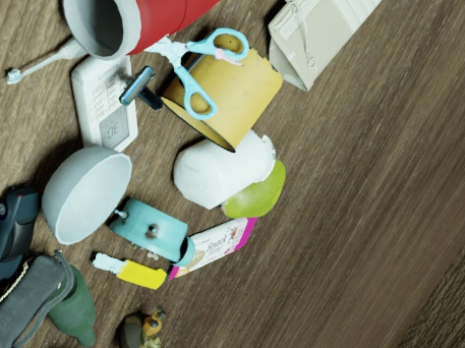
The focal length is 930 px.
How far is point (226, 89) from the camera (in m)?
0.927
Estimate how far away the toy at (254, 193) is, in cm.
127.3
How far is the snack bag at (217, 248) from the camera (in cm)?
133.8
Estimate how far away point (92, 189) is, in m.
0.887
